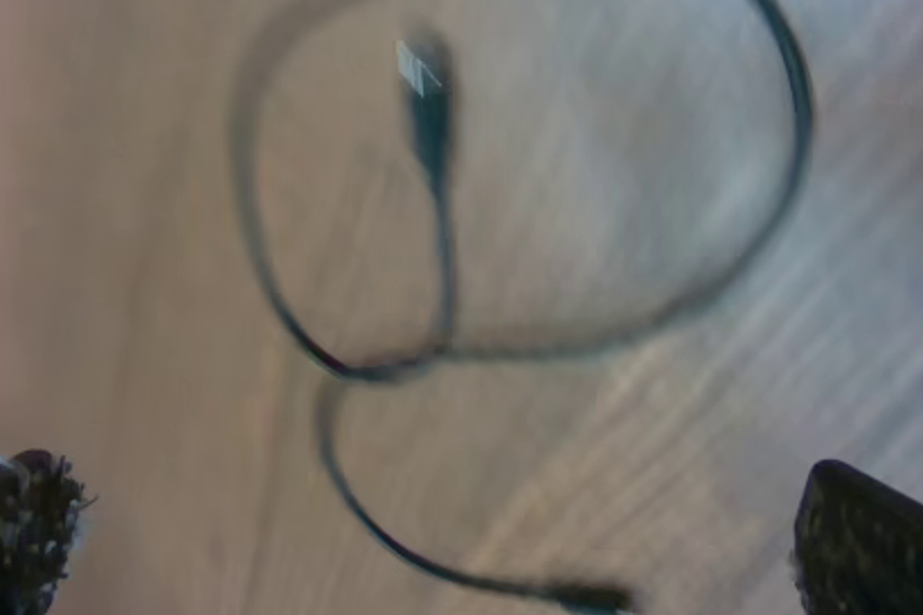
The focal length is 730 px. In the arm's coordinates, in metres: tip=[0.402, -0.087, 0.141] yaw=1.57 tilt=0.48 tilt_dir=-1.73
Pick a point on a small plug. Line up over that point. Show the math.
Small plug: pixel (599, 602)
Spot straight below the gripper: (677, 189)
Offset right in the picture: about -0.009 m
Offset up in the picture: about -0.168 m
Picture right, in the arm's axes = (cos(yaw), sin(yaw)) = (cos(1.57), sin(1.57)) = (0.001, 1.000)
Picture up, in the arm's axes = (-sin(yaw), cos(yaw)) = (-1.000, 0.001)
Move = offset right * picture right + offset up * picture up = -0.009 * (0.001, 1.000) + (-0.168) * (-1.000, 0.001) = (0.168, -0.009) m
Target = tip + move = (0.402, -0.087) + (0.168, -0.009) = (0.570, -0.096) m
Distance to move = sqrt(0.168^2 + (-0.009)^2) = 0.168 m
Already lined up (within 0.02 m)? 0.168 >= 0.02, so no
